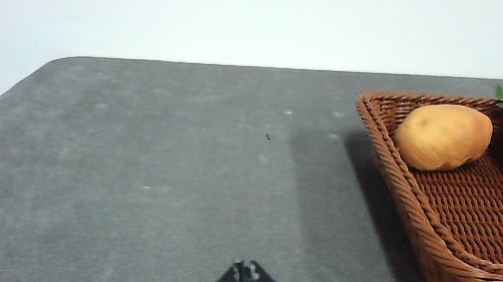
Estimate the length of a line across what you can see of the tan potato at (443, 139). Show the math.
Real span ≈ 6.1 cm
Opposite edges: (443, 105), (443, 169)
Span in the image = 169 − 105 = 64 px
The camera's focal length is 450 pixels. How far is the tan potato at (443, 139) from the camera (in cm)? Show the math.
Distance = focal length × real span / span in the image = 450 × 6.1 / 64 = 42.9 cm
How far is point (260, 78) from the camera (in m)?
0.678
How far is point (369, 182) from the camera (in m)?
0.416
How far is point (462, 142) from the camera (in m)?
0.402
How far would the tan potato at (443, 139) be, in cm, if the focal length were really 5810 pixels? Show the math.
Distance = focal length × real span / span in the image = 5810 × 6.1 / 64 = 553.8 cm
